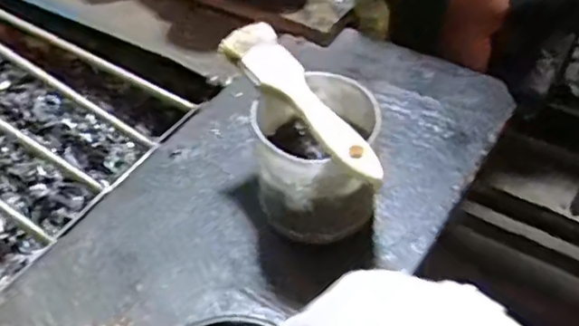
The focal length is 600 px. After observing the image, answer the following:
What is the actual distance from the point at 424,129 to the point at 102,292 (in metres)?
0.300

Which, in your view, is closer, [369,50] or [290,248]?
[290,248]

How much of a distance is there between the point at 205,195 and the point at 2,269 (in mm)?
222

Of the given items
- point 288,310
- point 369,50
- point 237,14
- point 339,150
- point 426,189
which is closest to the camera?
point 339,150

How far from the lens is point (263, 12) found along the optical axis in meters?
0.645

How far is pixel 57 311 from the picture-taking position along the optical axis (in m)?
0.422

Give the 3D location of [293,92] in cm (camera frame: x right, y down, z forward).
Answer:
(0.3, -4.7, 40.0)

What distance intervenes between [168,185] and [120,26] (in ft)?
0.934

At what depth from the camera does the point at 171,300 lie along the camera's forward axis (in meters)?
0.419

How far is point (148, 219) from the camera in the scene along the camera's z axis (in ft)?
1.566

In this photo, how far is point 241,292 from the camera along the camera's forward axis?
1.394 feet

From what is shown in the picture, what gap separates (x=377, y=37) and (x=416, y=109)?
119mm

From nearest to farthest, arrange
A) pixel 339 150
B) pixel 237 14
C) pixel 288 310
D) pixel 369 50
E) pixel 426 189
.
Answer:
pixel 339 150 → pixel 288 310 → pixel 426 189 → pixel 369 50 → pixel 237 14

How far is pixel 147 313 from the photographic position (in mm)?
415

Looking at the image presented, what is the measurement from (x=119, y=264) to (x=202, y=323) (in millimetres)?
85

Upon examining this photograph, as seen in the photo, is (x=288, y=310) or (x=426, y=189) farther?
(x=426, y=189)

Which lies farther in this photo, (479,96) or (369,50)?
(369,50)

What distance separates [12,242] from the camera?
57.6 centimetres

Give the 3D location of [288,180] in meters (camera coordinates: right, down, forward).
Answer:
(-0.001, 0.012, 0.394)

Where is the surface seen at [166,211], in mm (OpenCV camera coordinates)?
(-100, 39, 484)

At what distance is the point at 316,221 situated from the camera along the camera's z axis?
1.363 feet

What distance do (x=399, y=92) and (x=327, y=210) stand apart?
19.9 cm

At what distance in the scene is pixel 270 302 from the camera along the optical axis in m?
0.420
